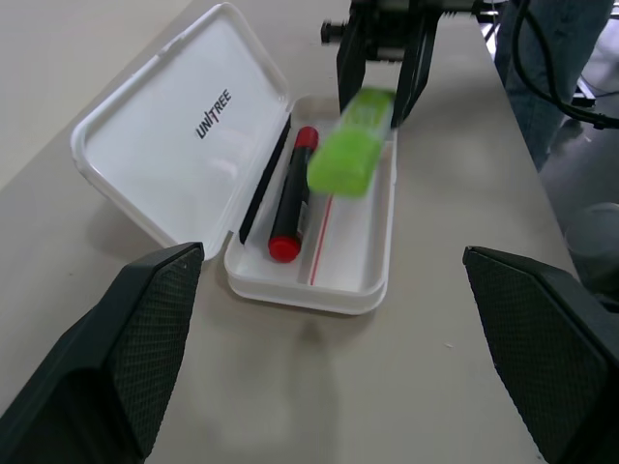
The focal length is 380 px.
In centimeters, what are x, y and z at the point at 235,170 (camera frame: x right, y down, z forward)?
(-4.7, -4.0, 24.7)

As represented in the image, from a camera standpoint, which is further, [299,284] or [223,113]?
[223,113]

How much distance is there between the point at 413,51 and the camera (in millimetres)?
215

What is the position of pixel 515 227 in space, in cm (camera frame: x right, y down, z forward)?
(13.2, -0.4, 24.1)

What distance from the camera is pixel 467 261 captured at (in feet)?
0.337

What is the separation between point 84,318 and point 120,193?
124 millimetres

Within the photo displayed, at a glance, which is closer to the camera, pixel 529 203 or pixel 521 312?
pixel 521 312

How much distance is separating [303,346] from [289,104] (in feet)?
0.751

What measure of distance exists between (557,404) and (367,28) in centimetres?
23.1

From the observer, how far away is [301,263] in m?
0.222

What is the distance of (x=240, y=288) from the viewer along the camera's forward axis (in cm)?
20.7

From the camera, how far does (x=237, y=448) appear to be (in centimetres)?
15.7

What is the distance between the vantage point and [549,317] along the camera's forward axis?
0.068 m

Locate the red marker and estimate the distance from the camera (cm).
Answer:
(292,193), 24.7 cm

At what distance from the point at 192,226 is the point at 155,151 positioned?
0.043 m

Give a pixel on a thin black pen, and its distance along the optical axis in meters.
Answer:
(263, 185), 0.264 meters

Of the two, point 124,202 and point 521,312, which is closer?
point 521,312

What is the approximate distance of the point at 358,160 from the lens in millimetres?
168

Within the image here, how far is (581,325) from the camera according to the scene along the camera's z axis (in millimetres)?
61
